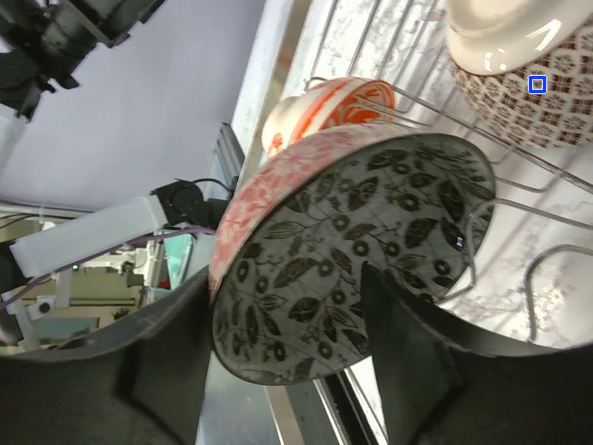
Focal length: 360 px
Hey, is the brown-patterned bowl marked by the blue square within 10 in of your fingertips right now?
yes
